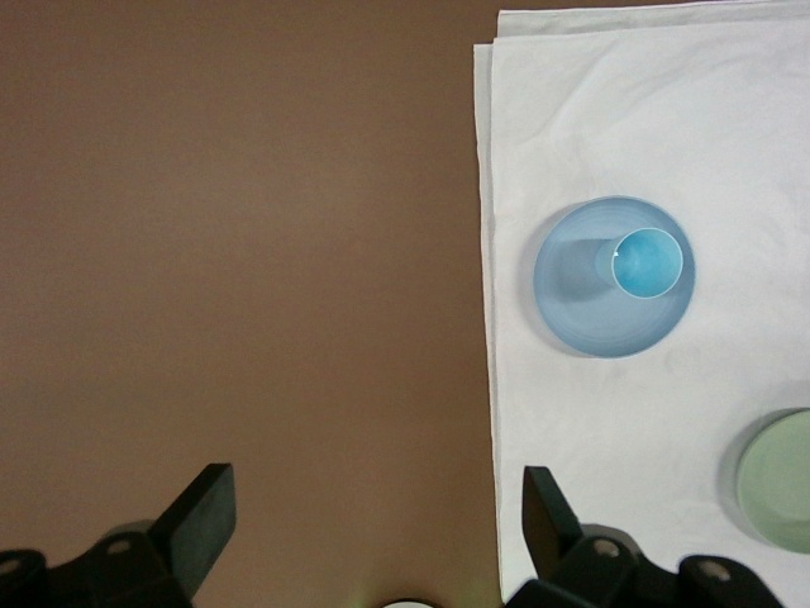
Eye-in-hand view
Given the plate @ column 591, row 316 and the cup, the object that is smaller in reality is the cup.
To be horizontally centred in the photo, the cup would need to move left.
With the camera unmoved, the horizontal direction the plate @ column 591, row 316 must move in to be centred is left.
